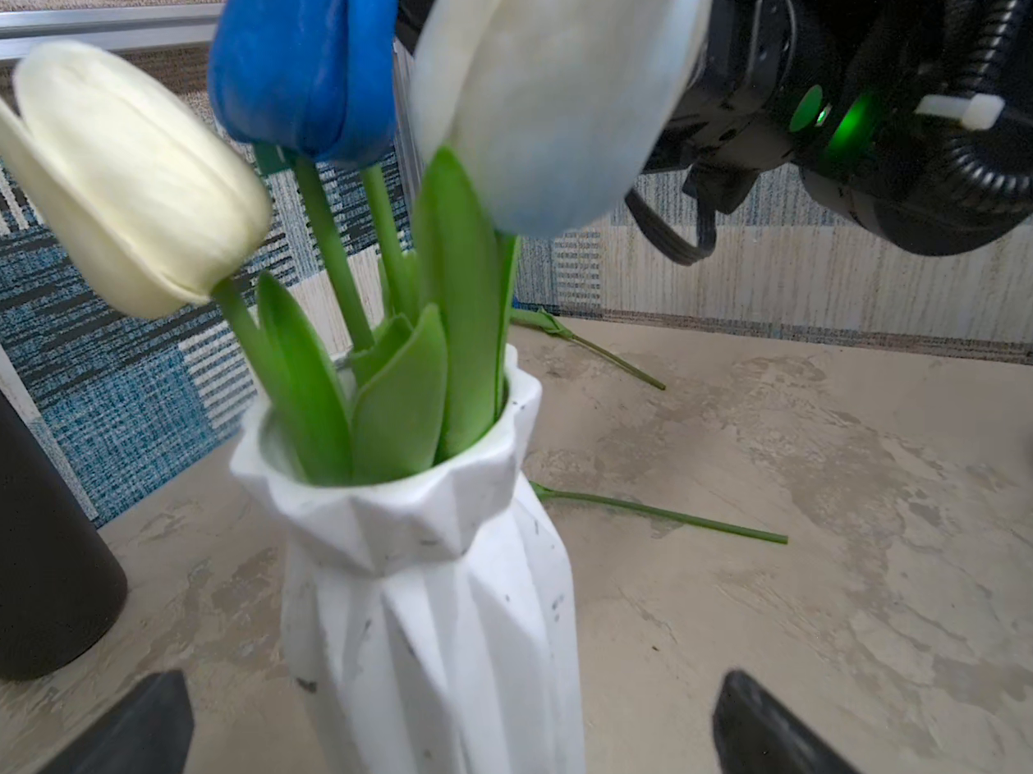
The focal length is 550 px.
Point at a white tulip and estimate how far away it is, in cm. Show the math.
Location: (156, 207)
Opposite edges: (52, 228), (196, 115)
Apparent size = √((196 − 52)² + (228 − 115)²) = 183 px
Actual size ≈ 3.0 cm
Distance from the camera = focal length × actual size / apparent size = 550 × 3.0 / 183 = 9.0 cm
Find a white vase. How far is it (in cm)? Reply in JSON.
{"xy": [429, 586], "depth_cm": 11.6}
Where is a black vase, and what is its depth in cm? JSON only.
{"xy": [19, 565], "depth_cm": 36.1}
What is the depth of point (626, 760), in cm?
28.1
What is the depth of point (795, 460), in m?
0.446
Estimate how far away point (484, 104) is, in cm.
8.4
